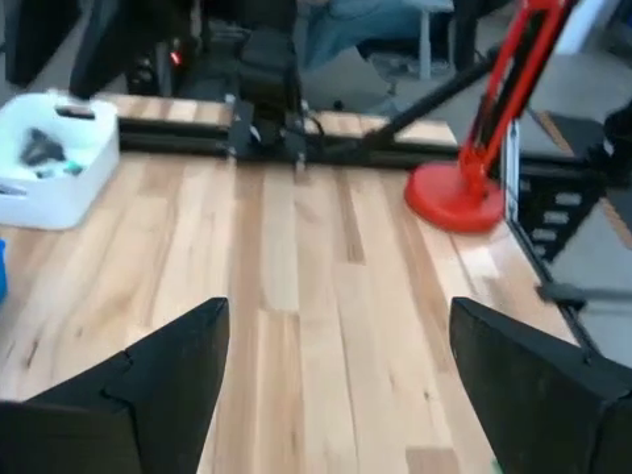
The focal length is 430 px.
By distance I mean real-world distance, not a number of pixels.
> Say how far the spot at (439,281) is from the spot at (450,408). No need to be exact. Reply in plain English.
Around 17 centimeters.
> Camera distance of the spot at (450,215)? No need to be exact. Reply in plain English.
About 60 centimeters.
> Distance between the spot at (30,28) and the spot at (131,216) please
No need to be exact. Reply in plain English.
33 centimeters or so.
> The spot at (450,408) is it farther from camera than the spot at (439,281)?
nope
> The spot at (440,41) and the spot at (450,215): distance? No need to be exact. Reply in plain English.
It comes to 186 centimeters.
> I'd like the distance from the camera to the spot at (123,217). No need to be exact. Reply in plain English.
Its depth is about 54 centimeters.
